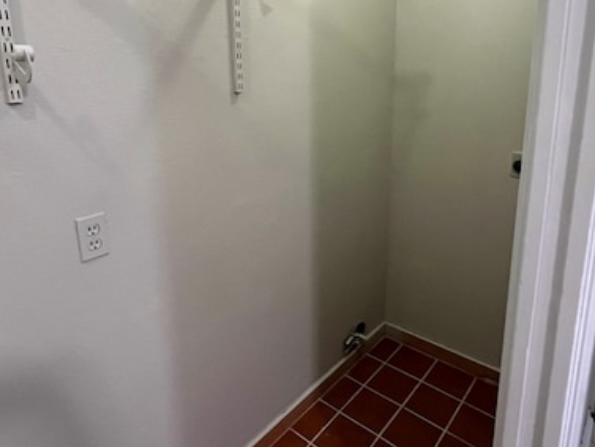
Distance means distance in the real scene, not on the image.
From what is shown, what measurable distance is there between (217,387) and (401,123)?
4.45 ft

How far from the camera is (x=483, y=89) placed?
5.32 ft

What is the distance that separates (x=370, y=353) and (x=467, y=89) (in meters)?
1.42

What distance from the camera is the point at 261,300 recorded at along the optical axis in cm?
154

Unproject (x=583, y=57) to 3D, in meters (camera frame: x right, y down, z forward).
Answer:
(0.39, -0.23, 0.52)

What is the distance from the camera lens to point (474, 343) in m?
2.05

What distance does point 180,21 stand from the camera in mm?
1025

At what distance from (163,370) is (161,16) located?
0.99 metres

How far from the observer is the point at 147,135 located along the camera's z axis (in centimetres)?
105

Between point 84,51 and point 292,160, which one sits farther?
point 292,160

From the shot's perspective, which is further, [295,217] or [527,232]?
[295,217]

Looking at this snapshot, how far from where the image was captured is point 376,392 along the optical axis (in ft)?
6.58

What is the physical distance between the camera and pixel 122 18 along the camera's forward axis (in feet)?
3.02

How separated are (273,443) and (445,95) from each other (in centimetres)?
160

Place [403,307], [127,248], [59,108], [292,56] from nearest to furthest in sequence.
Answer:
[59,108] < [127,248] < [292,56] < [403,307]

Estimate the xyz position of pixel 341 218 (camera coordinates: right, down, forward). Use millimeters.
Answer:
(201, -35, 1824)

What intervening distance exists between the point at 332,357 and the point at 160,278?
1091 millimetres

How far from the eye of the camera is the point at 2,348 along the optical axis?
957 millimetres

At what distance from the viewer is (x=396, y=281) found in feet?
7.35

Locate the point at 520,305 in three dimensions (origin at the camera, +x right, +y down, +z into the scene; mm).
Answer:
(369, 129, 686)

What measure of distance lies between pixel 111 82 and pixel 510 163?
4.95ft

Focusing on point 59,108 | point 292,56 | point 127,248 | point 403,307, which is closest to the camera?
point 59,108
